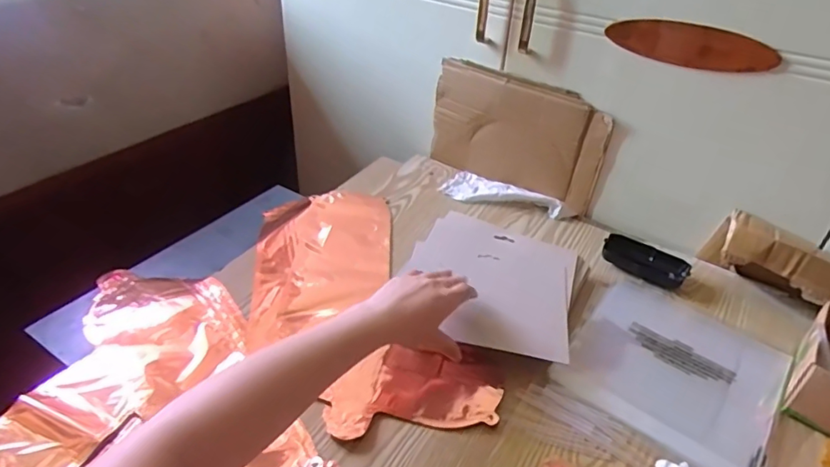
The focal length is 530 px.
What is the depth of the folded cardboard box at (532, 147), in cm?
81.5
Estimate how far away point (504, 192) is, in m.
0.812
